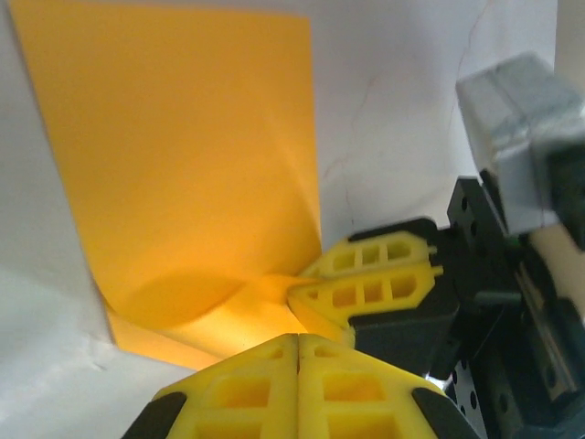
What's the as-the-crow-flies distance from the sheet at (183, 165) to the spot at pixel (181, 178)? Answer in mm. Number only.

5

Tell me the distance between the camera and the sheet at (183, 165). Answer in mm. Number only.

125

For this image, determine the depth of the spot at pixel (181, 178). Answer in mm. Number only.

126

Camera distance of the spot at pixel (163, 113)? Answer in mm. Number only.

118

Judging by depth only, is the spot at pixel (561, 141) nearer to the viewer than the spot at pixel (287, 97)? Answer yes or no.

yes

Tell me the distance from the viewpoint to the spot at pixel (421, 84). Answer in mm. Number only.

232

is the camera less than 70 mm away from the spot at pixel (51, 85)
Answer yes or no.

no

